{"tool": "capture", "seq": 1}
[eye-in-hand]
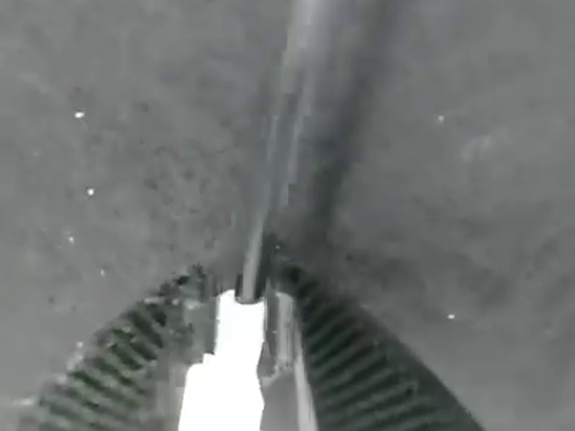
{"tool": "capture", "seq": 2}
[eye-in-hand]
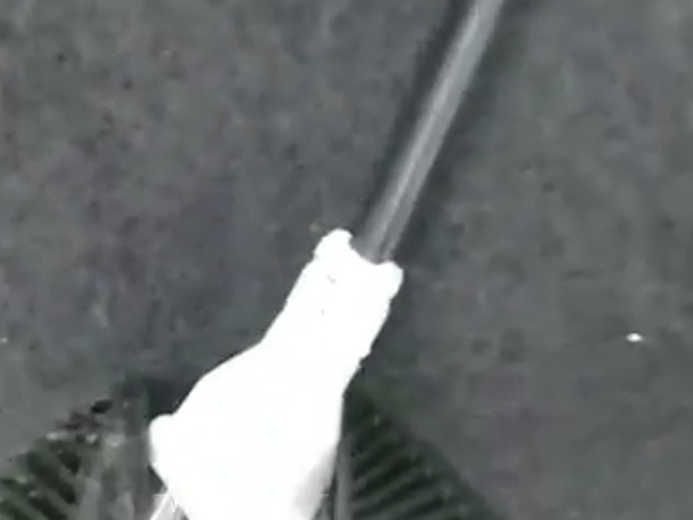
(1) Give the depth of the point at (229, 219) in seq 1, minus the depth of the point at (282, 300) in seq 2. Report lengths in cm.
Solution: 2.8 centimetres
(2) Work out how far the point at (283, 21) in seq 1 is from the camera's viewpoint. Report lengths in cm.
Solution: 11.2 centimetres
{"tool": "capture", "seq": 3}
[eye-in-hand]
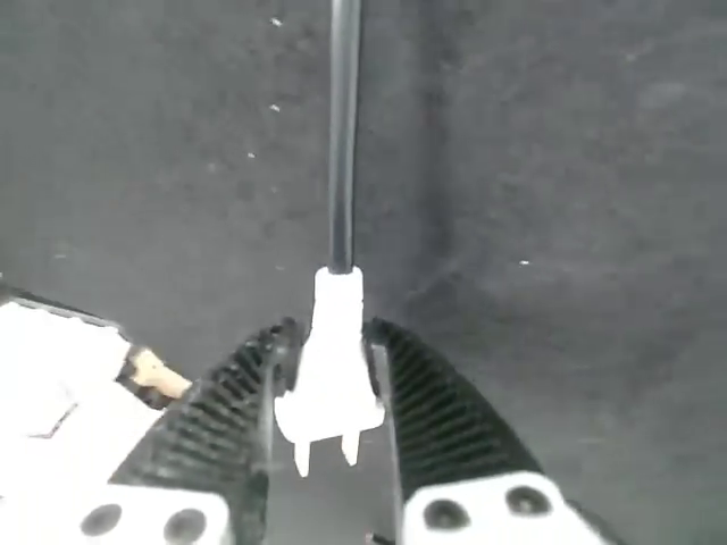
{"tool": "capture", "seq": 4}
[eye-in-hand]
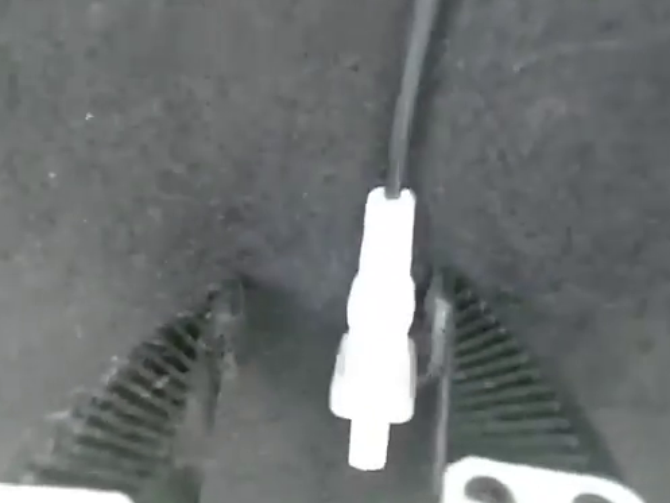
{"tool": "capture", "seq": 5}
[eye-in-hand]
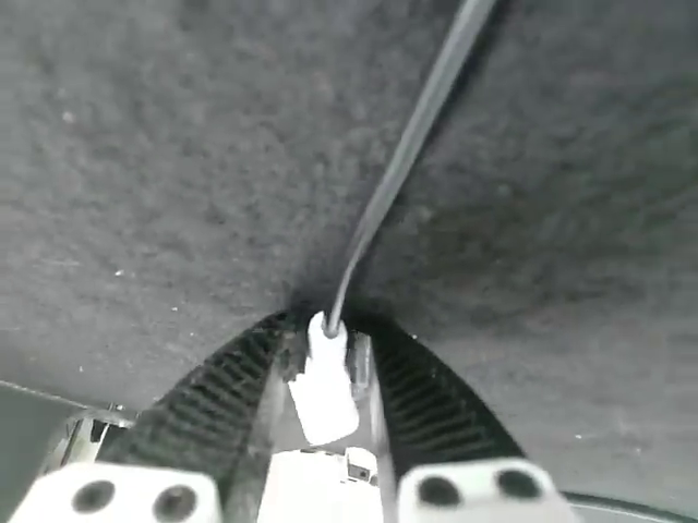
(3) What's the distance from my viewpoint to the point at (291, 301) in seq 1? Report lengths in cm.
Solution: 11.9 centimetres
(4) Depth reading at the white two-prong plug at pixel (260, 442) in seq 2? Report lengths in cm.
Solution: 11.0 centimetres
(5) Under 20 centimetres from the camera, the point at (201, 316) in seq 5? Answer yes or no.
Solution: yes
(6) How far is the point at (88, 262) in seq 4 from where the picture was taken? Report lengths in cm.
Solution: 12.2 centimetres
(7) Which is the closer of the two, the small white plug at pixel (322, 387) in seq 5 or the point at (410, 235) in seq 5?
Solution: the point at (410, 235) in seq 5
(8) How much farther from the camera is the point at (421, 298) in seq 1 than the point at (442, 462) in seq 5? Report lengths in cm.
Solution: 6.7 centimetres
